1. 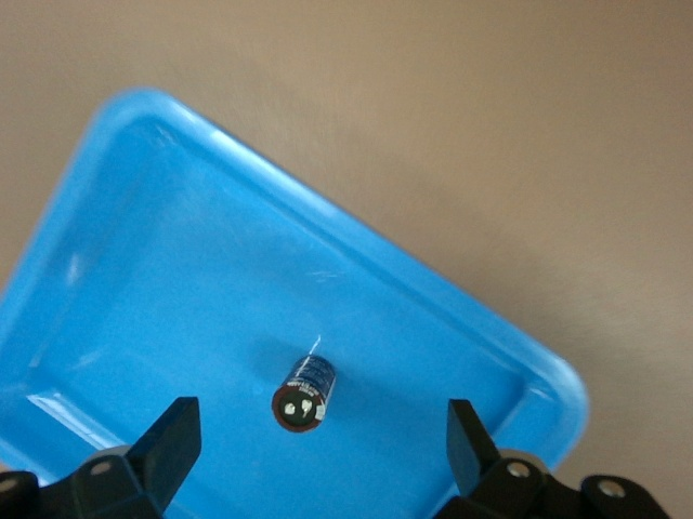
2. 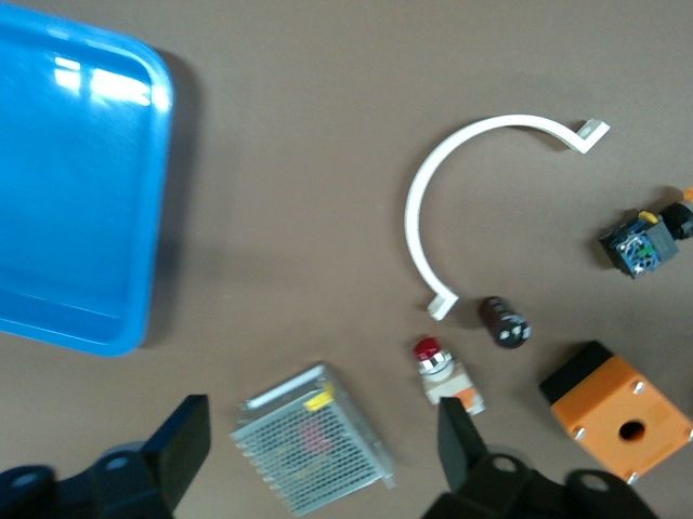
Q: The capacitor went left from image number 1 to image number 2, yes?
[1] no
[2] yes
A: 1
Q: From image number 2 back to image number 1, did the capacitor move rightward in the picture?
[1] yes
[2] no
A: 2
